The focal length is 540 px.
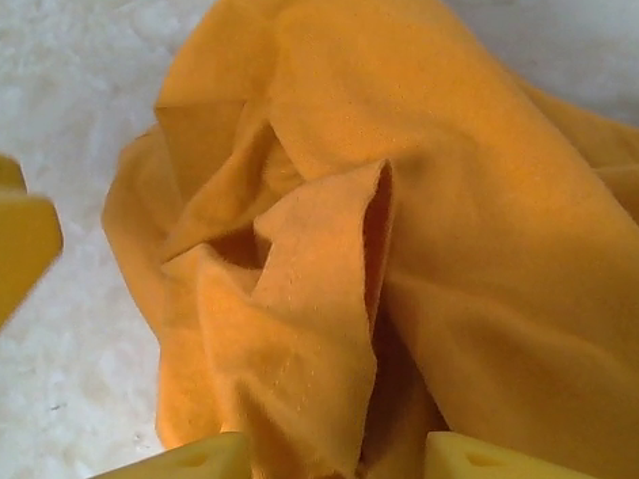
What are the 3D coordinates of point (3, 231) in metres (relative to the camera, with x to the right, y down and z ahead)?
(-0.067, -0.002, 0.114)

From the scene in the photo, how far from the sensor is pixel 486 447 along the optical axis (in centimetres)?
8.1

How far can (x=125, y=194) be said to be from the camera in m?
0.282

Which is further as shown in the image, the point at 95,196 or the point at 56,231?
the point at 95,196

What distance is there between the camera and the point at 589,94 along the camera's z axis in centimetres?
21.6

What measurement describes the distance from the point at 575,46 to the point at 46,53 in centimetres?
37.2

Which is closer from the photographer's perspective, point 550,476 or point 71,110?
point 550,476

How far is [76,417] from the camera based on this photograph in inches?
11.73

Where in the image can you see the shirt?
[308,292]

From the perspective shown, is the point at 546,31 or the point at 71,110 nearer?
the point at 546,31

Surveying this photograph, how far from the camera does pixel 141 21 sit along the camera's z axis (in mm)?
367

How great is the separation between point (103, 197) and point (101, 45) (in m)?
0.120

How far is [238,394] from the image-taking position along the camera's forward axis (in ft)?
0.377

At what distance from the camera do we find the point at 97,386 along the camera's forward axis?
29.8cm

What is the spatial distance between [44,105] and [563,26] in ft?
1.141

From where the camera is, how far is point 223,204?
0.511 feet

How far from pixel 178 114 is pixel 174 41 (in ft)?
0.697

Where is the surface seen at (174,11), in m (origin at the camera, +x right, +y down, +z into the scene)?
(-0.094, -0.148, 0.354)
